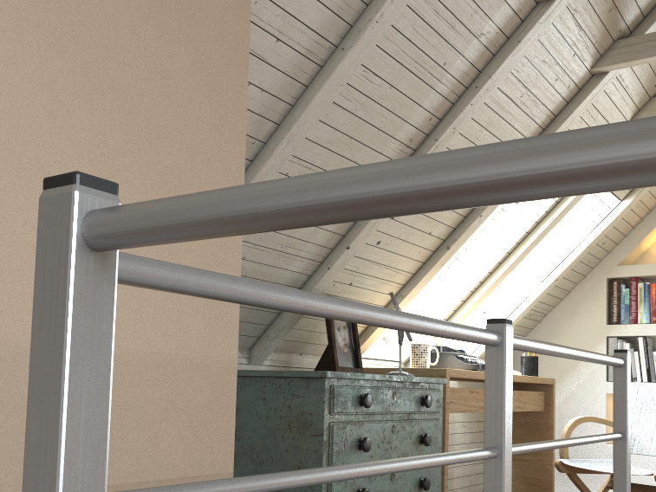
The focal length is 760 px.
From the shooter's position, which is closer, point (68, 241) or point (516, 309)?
point (68, 241)

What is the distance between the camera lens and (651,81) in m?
3.16

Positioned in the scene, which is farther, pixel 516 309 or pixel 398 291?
pixel 516 309

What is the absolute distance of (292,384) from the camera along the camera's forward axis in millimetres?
2226

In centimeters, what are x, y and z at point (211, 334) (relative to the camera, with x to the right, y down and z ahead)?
(-22, 17, 143)

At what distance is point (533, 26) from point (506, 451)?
1.61m

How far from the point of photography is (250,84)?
75.0 inches

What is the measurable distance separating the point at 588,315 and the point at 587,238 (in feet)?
1.99

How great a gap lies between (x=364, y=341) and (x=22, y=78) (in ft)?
7.32

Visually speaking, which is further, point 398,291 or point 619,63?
point 398,291

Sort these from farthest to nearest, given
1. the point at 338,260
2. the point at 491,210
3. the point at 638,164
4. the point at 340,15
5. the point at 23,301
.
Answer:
the point at 491,210 > the point at 338,260 > the point at 340,15 > the point at 23,301 > the point at 638,164

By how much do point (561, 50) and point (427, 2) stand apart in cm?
75

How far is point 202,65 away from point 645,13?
1.92 meters

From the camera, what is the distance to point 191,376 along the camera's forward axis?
1.37 meters

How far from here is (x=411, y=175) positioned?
30 centimetres

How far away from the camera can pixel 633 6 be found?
269cm

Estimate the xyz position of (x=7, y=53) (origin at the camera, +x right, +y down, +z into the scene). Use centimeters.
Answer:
(-46, -28, 113)

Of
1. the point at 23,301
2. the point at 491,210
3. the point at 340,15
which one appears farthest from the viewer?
the point at 491,210

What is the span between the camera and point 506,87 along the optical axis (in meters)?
2.57

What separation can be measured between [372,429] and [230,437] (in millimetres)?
968

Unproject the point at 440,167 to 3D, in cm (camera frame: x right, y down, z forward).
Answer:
(4, -3, 30)

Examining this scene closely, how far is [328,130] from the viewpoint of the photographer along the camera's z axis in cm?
219

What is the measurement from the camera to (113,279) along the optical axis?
429mm
